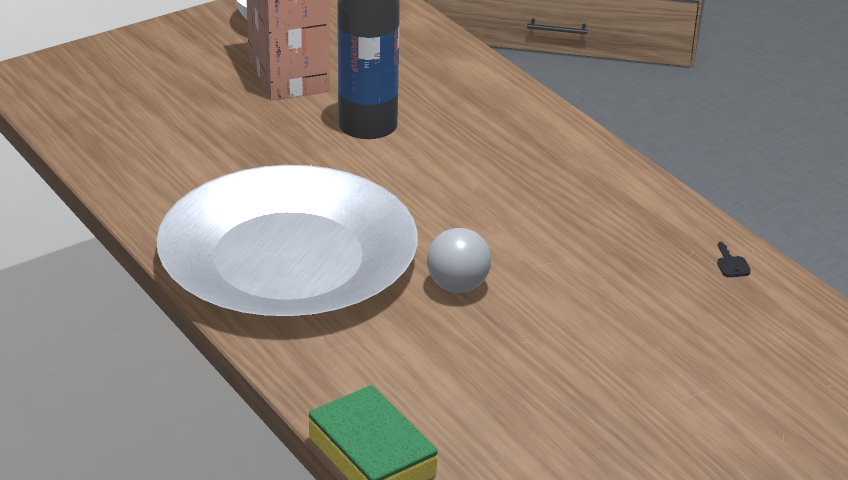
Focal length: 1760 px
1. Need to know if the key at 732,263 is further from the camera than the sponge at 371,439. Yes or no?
Yes.
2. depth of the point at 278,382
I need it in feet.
5 feet.
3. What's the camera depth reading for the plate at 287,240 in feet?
5 feet.
